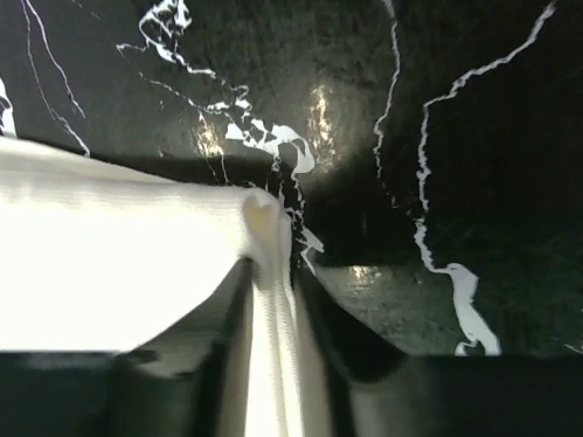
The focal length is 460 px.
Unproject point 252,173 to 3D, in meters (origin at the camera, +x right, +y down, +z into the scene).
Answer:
(-0.013, -0.015, 0.150)

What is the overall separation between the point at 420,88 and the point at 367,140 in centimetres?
2.0

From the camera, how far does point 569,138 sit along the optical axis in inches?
4.14

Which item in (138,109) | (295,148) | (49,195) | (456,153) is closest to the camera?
(456,153)

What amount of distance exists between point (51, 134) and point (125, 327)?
3.66 inches

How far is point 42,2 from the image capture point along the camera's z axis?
0.508ft

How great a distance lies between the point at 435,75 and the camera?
111 millimetres

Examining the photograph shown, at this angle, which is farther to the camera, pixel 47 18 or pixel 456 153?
pixel 47 18

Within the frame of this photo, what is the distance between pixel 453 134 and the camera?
0.12 meters

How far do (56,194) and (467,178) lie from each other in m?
0.15

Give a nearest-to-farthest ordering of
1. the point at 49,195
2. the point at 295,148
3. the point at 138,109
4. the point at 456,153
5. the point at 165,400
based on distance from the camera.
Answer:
the point at 165,400 → the point at 456,153 → the point at 295,148 → the point at 138,109 → the point at 49,195

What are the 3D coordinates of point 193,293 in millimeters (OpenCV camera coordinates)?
(-39, 30, 181)

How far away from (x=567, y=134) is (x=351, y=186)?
56mm

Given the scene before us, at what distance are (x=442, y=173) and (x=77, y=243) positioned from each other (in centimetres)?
14.9

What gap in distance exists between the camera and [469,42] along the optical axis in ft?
0.34

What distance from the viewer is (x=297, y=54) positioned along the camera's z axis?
0.12 metres

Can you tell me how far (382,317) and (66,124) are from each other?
142mm

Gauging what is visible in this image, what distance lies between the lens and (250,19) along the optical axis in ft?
0.41

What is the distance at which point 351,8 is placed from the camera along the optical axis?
0.369ft

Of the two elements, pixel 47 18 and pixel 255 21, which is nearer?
pixel 255 21

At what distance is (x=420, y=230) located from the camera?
5.24 inches

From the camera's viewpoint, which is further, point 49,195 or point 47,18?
point 49,195

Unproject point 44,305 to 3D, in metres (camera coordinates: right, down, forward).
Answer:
(-0.127, 0.045, 0.231)
